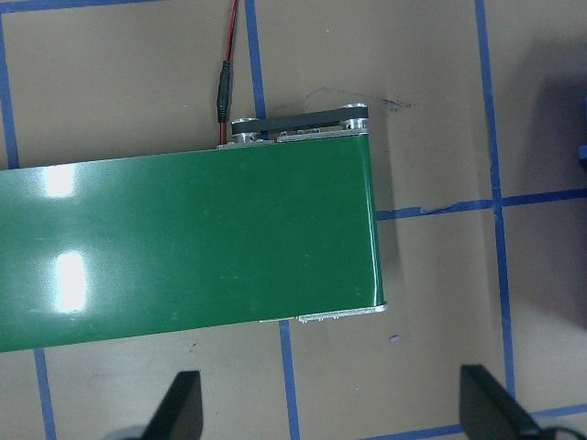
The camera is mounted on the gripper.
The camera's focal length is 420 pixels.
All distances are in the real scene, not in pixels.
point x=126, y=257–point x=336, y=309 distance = 0.182 metres
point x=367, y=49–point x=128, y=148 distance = 0.256 metres
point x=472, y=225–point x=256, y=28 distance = 0.297 metres
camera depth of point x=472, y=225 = 0.443 metres
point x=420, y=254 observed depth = 0.441 metres
